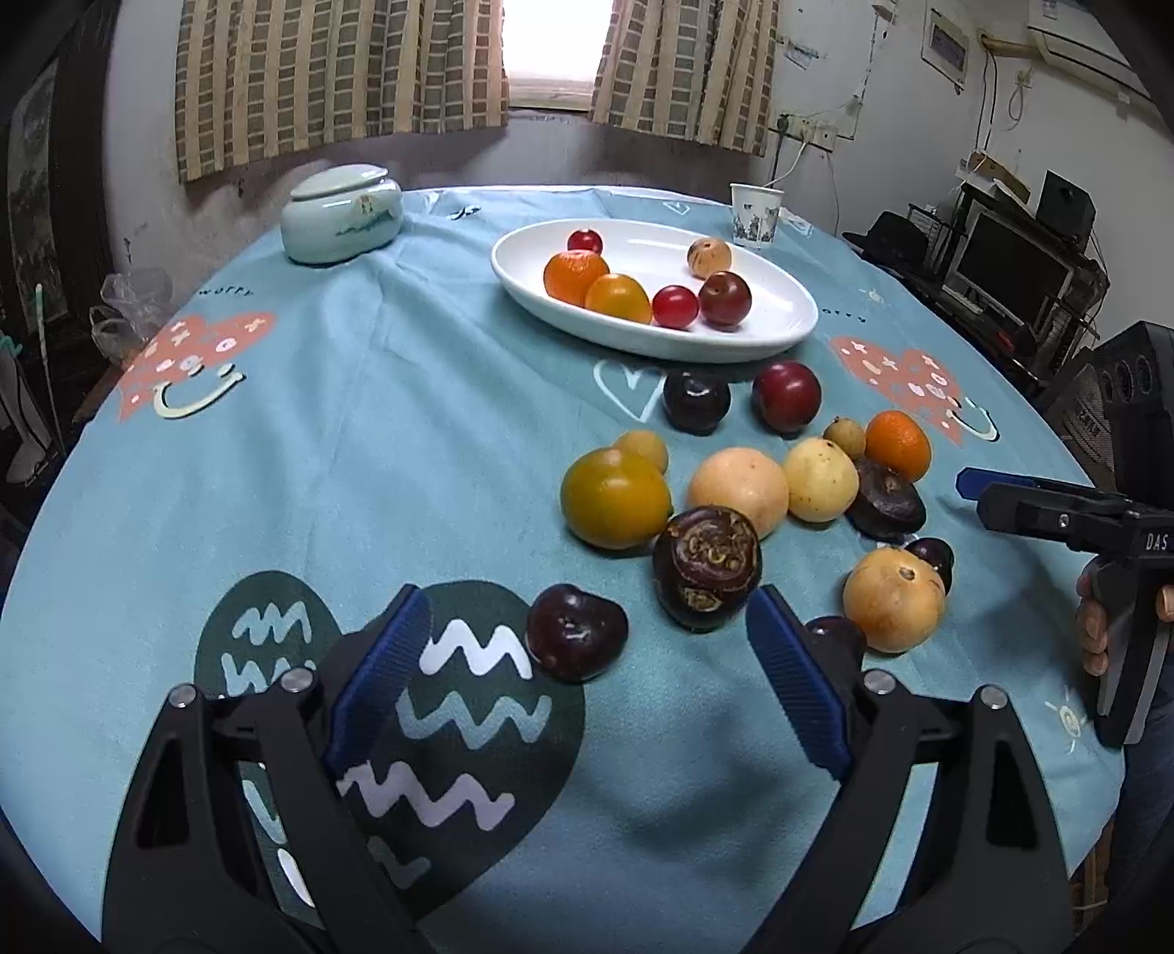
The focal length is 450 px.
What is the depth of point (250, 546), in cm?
14.5
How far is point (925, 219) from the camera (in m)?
1.03
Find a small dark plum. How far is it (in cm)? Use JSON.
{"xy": [577, 633], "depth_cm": 12.8}
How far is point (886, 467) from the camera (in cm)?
20.0
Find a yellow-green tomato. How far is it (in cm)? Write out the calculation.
Position in the image: (615, 500)
Edges: (562, 512), (667, 485)
Size in the image = sqrt((667 - 562)**2 + (512 - 485)**2) = 108 px
Physical size ~ 3.9 cm
Depth = focal length * physical size / size in the image = 450 * 3.9 / 108 = 16.2 cm
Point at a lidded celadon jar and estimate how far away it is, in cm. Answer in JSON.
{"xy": [343, 213], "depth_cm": 33.1}
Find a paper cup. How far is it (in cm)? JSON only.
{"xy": [756, 215], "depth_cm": 47.6}
